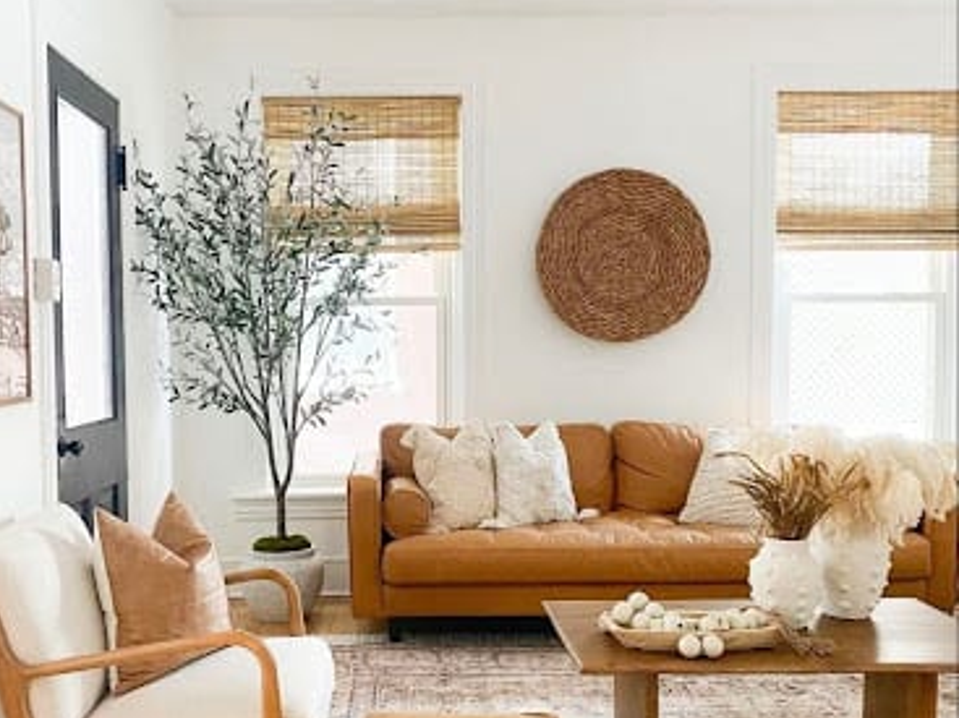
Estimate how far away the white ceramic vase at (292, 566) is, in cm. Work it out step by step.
Edge pixels: (243, 587), (322, 587)
Physical size ≈ 28.9 cm
Size in pixels = 322 - 243 = 79 px
Focal length ≈ 1130 px
Distance from the camera = focal length × physical size / size in pixels = 1130 × 28.9 / 79 = 413.4 cm
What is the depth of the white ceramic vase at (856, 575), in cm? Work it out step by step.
Edge pixels: (851, 533), (851, 620)
Physical size ≈ 21.0 cm
Size in pixels = 620 - 533 = 87 px
Distance from the camera = focal length × physical size / size in pixels = 1130 × 21.0 / 87 = 272.8 cm
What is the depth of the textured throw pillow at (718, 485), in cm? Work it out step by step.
Edge pixels: (722, 428), (722, 527)
Physical size ≈ 35.9 cm
Size in pixels = 527 - 428 = 99 px
Distance from the camera = focal length × physical size / size in pixels = 1130 × 35.9 / 99 = 409.8 cm
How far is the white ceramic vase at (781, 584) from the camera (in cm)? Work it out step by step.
Edge pixels: (795, 540), (795, 630)
Physical size ≈ 20.5 cm
Size in pixels = 630 - 540 = 90 px
Distance from the camera = focal length × physical size / size in pixels = 1130 × 20.5 / 90 = 257.4 cm
